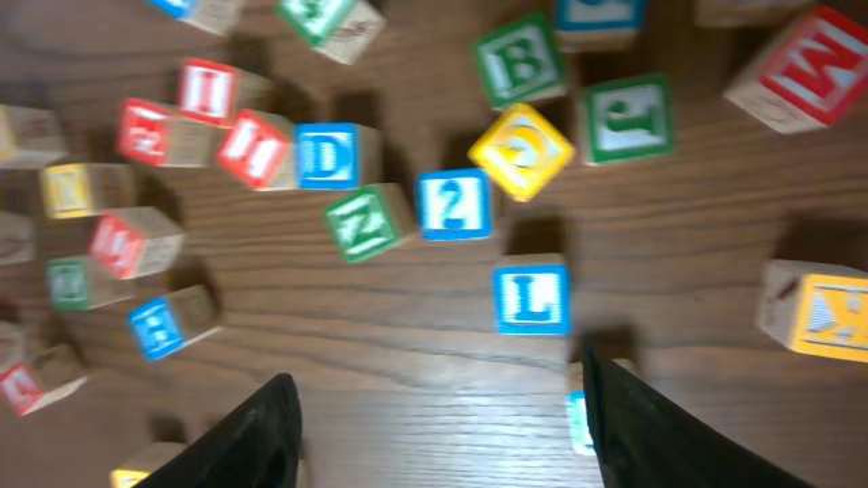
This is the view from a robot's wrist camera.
If a tape measure were stretched from the blue block at (456,214) to the yellow block at (64,180), which way would it unroll in the image, left or right? -> left
Which way would a fan aimed from the yellow block at (64,180) at the blue block at (456,214) push the air, right or left as seen by the camera? -> right
